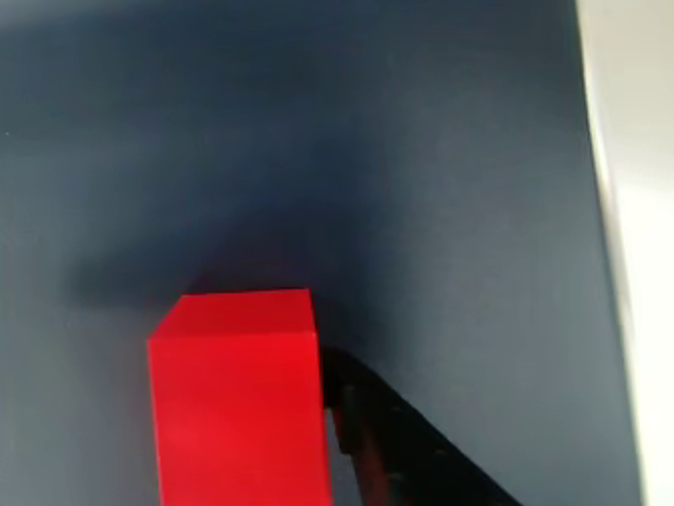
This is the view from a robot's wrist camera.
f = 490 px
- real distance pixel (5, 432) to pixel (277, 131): 111 mm
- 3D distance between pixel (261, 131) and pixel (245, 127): 4 mm
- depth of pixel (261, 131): 122 mm
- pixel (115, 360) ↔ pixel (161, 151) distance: 57 mm
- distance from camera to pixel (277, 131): 123 mm
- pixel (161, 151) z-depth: 119 mm
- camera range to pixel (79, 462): 135 mm
